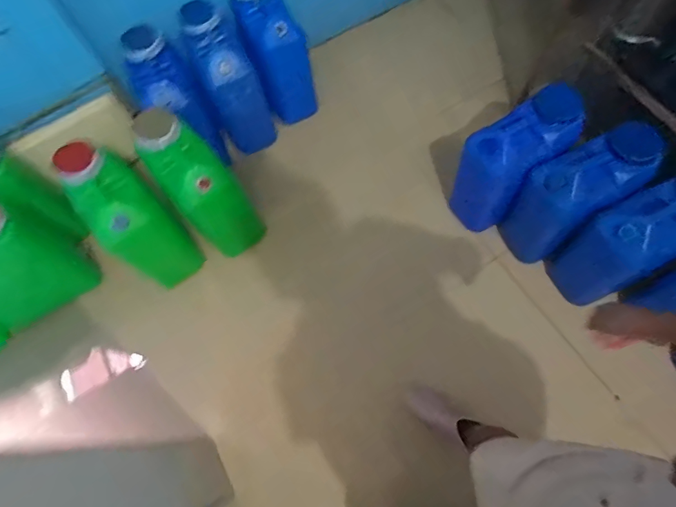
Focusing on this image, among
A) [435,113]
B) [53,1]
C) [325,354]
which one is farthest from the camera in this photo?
[325,354]

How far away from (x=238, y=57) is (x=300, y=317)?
93.2 cm

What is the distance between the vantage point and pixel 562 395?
48.02 inches

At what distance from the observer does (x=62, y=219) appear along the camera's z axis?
1.335 metres

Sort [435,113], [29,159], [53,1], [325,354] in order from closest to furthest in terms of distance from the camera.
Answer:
[53,1]
[29,159]
[435,113]
[325,354]

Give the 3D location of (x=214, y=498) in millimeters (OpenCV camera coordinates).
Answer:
(-357, 714, 1244)

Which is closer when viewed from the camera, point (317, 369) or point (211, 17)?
point (211, 17)

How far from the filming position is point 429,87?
1438 millimetres

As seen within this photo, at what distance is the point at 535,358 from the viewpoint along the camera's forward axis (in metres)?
1.247

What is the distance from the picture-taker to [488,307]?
1.334 m

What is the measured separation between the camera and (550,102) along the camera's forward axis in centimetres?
108.4

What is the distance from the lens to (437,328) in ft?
5.074

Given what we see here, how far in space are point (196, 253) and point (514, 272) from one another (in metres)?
1.021

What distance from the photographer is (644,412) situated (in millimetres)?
1092

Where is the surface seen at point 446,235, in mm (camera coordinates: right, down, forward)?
(388, -65, 1472)

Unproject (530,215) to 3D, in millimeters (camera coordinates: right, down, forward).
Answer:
(541, -107, 1141)

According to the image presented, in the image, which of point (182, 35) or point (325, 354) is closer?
point (182, 35)

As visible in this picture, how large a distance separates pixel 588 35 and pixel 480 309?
851mm

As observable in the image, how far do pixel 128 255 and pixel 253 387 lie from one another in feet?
2.116

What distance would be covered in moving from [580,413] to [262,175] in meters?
1.309

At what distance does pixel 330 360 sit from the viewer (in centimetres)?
160.6

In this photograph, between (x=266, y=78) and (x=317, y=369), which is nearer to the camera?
(x=266, y=78)

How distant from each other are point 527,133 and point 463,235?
1.428 ft
